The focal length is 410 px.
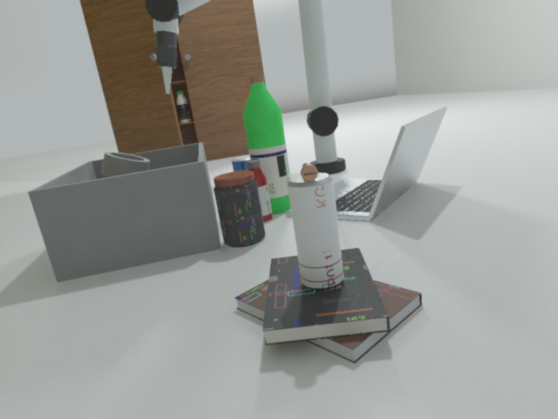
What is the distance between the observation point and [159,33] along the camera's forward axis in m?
1.204

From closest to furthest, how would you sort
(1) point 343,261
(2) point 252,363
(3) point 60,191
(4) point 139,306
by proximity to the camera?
(2) point 252,363
(1) point 343,261
(4) point 139,306
(3) point 60,191

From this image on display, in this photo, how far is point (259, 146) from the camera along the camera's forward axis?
0.913m

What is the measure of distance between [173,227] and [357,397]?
49.1 centimetres

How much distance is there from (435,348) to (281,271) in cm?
22.1

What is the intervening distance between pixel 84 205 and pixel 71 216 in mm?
29

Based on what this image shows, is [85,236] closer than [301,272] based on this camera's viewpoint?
No

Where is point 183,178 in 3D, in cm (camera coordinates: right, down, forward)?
(-17.2, -5.6, 73.8)

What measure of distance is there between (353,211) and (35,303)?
59.8 centimetres

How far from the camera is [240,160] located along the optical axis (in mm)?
1040

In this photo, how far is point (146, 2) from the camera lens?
1164 mm

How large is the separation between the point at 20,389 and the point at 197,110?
1631mm

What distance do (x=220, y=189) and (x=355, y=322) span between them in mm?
405

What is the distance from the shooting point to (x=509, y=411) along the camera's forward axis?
1.068ft

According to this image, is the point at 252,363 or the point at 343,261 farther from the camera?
the point at 343,261

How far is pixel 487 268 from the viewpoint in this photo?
0.555 metres

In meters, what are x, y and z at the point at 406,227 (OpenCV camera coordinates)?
(0.233, 0.033, 0.748)

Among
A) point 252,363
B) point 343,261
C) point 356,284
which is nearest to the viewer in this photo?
point 252,363

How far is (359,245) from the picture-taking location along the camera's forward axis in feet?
2.290

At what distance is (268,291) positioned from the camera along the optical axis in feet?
1.668

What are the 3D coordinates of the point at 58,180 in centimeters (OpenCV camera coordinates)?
(-43.9, -5.8, 81.7)

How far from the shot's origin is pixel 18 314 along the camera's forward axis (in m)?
0.634

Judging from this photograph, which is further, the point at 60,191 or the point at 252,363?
the point at 60,191
